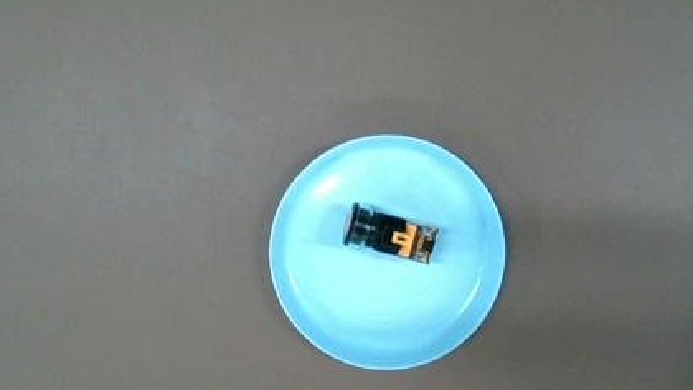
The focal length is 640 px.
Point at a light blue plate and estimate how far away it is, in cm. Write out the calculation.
Position in the image: (381, 321)
Endpoints: (268, 252), (505, 252)
Apparent size = 505 − 268 = 237 px
Real size ≈ 18.8 cm
Distance from the camera = focal length × real size / apparent size = 640 × 18.8 / 237 = 50.8 cm
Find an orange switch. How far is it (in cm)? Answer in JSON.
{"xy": [393, 233], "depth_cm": 48.3}
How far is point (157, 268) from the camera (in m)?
0.532
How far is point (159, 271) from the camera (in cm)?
53.3
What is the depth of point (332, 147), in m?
0.516
